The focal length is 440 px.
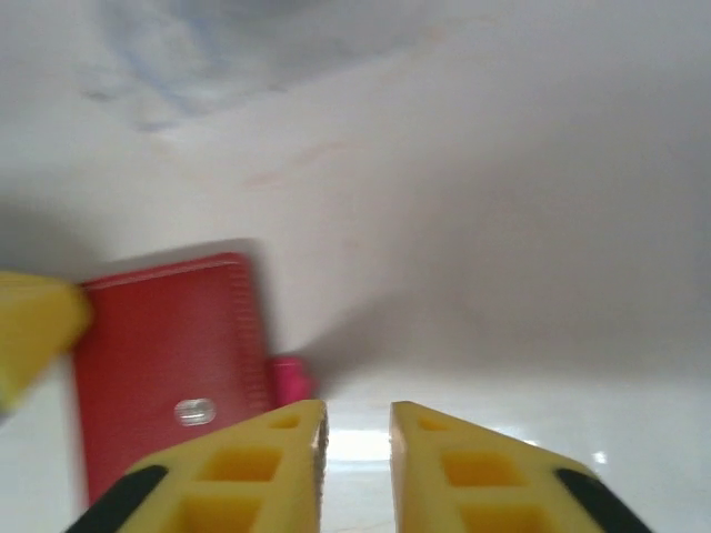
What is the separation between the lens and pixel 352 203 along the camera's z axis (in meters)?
0.153

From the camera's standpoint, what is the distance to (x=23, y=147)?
0.570 feet

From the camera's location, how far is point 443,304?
0.149 metres

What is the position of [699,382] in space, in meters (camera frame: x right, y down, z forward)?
(0.109, 0.037, 0.137)

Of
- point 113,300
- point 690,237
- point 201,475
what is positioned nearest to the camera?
point 201,475

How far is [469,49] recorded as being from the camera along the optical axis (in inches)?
5.74

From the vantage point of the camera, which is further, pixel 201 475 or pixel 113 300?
pixel 113 300

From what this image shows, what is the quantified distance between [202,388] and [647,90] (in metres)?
0.177

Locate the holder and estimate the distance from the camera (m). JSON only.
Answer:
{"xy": [167, 344], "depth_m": 0.155}

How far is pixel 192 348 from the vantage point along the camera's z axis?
0.154 m

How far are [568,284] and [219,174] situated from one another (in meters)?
0.128

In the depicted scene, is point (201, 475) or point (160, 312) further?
point (160, 312)

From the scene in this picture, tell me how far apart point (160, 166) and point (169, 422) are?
0.311 ft

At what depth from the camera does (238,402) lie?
151 mm

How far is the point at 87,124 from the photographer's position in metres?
0.169

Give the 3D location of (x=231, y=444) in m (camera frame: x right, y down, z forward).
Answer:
(-0.020, 0.029, 0.071)

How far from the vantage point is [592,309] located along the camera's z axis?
0.464 ft

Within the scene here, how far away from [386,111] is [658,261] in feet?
0.332
